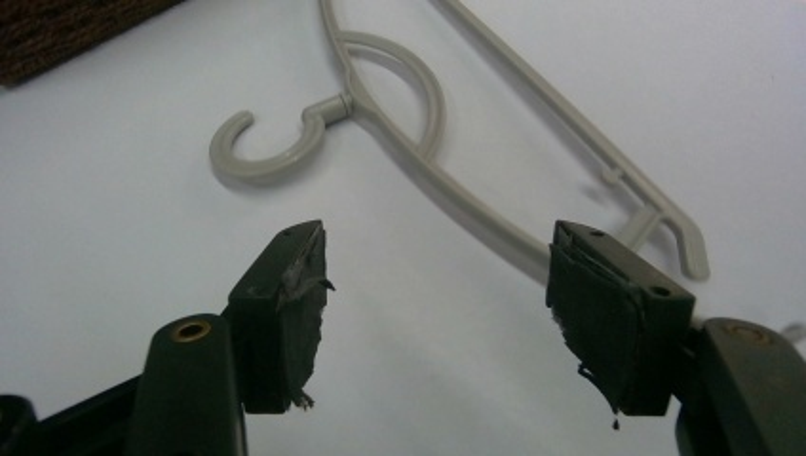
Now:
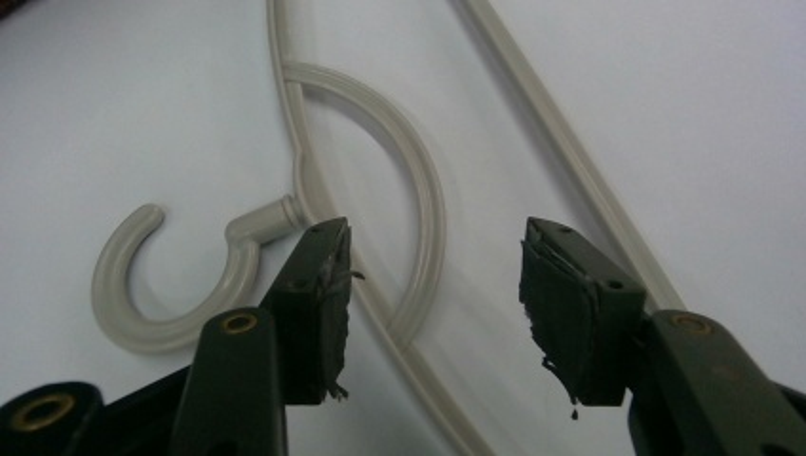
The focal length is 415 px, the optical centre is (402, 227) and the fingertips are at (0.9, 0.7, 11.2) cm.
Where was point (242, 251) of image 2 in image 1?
[315, 122]
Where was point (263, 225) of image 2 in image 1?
[328, 107]
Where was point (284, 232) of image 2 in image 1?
[341, 116]
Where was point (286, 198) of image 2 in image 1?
[342, 93]
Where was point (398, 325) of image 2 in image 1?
[422, 149]
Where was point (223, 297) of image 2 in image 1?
[300, 147]
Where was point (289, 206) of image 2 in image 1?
[345, 97]
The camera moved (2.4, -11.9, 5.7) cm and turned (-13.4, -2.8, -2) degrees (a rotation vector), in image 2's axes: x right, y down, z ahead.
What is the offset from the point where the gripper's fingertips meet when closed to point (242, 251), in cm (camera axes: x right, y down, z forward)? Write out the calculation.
Match in image 1: (315, 122)
Lens distortion: small
With the camera's turn undone = (315, 122) rotated by (13.4, 2.8, 2) degrees = (335, 9)
Shift in y = 9 - 251 = -242 px
Pixels from centre = 9 - 227 = -218 px
Depth = (focal length * move down - pixels from centre * move ahead) / shift = (415 * (-11.9) - (-218) * 5.7) / (-242) = (-4938.5 - (-1242.6)) / (-242) = -3695.9 / (-242) = 15.3 cm
Right of the camera = (x - centre x) * depth / focal length = (242 - 402) * 15.3 / 415 = -5.9 cm
Down from the camera = (y - centre y) * depth / focal length = (251 - 227) * 15.3 / 415 = 0.9 cm
From the fingertips = (right, down, depth) - fingertips = (-5.9, 0.9, 15.3) - (0.9, 0.7, 11.2) = (-6.8, 0.2, 4.1) cm
Between the fingers? no
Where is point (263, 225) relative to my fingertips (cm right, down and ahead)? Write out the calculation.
Match in image 1: (328, 107)
Lens distortion: small
With the camera's turn undone = (328, 107) rotated by (13.4, 2.8, 2) degrees = (349, -9)
Shift in y = -9 - 225 = -234 px
Pixels from centre = -9 - 227 = -236 px
Depth = (focal length * move down - pixels from centre * move ahead) / shift = (415 * (-11.9) - (-236) * 5.7) / (-234) = (-4938.5 - (-1345.2)) / (-234) = -3593.3 / (-234) = 15.4 cm
Right of the camera = (x - centre x) * depth / focal length = (263 - 402) * 15.4 / 415 = -5.2 cm
Down from the camera = (y - centre y) * depth / focal length = (225 - 227) * 15.4 / 415 = -0.1 cm
From the fingertips = (right, down, depth) - fingertips = (-5.2, -0.1, 15.4) - (0.9, 0.7, 11.2) = (-6.1, -0.8, 4.2) cm
Between the fingers? no
